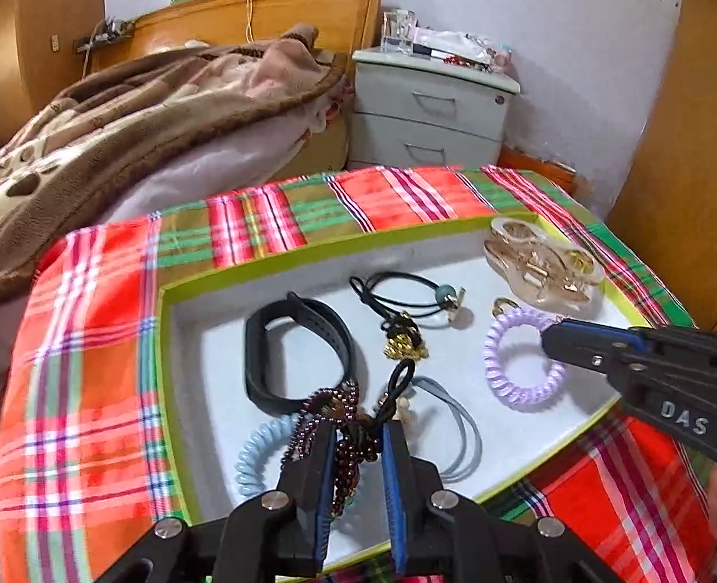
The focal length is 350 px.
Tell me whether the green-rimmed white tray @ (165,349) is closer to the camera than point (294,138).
Yes

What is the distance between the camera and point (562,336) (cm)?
16 centimetres

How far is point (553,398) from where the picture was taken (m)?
0.17 metres

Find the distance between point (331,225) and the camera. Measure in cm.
26 centimetres

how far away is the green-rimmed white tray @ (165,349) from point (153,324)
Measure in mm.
54 millimetres

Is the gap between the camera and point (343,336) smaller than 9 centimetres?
No

